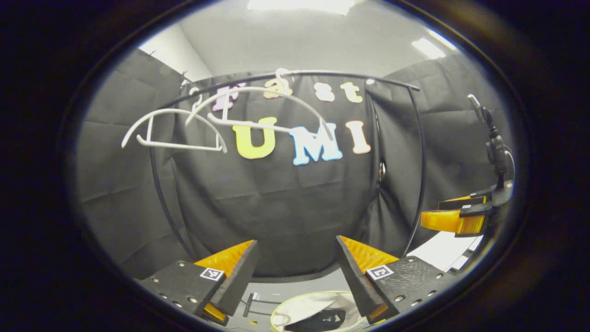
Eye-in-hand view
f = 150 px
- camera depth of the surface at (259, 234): 60 cm.
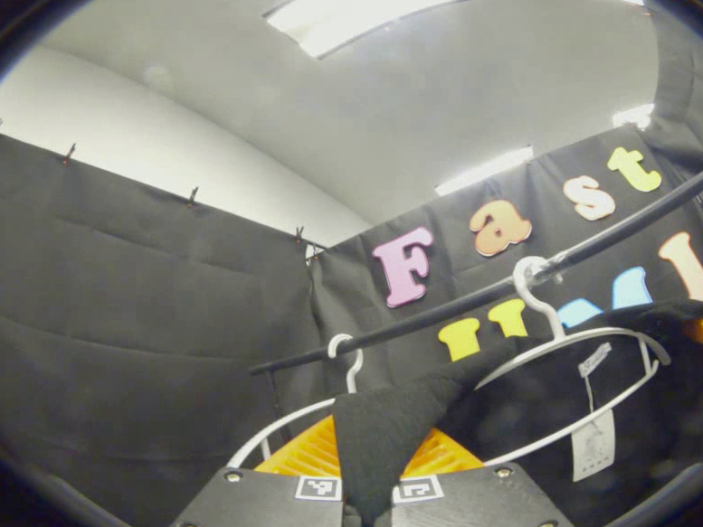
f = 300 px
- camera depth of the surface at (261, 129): 205 cm.
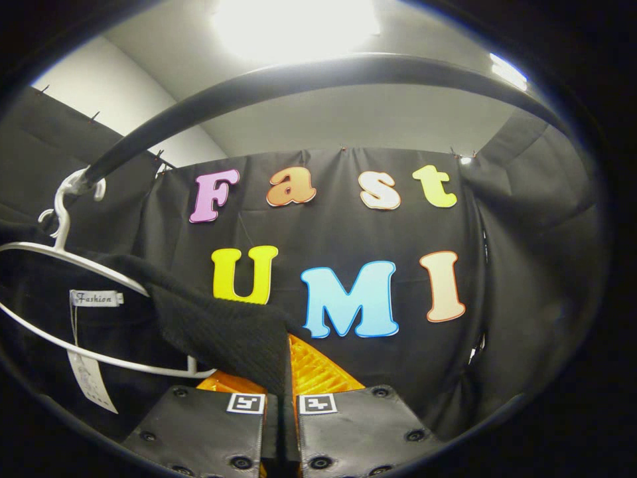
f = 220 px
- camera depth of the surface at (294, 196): 91 cm.
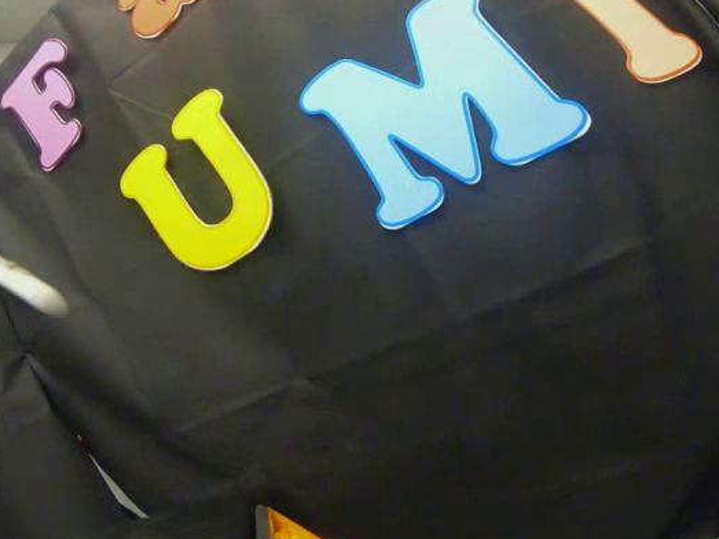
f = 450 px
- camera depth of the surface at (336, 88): 59 cm.
